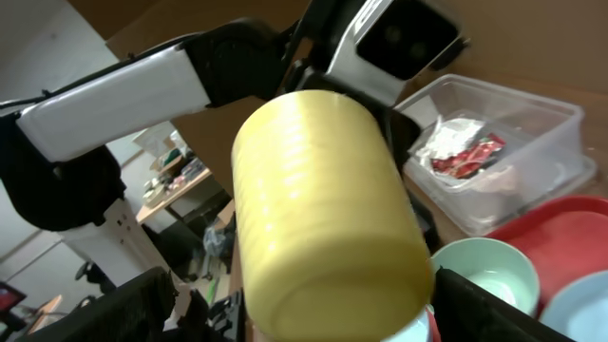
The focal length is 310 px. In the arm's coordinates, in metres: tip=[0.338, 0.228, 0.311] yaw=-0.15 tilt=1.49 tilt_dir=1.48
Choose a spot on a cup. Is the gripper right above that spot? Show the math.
Cup: pixel (327, 218)
Going straight down, the gripper lands at: (300, 282)
Error right in the picture ≈ 0.022 m
Error up in the picture ≈ -0.004 m
Picture right, in the arm's axes = (cos(yaw), sin(yaw)) = (cos(-0.15), sin(-0.15)) = (0.989, -0.149)
Picture up, in the arm's axes = (-sin(yaw), cos(yaw)) = (0.149, 0.989)
Move = error right × picture right + error up × picture up = 0.022 × (0.989, -0.149) + (-0.004) × (0.149, 0.989) = (0.021, -0.007) m
Target = tip + move = (0.338, 0.228) + (0.021, -0.007) = (0.359, 0.221) m
Length of the move = √(0.021² + (-0.007)²) = 0.022 m
Lined up (within 0.02 m)? 0.022 ≥ 0.02, so no
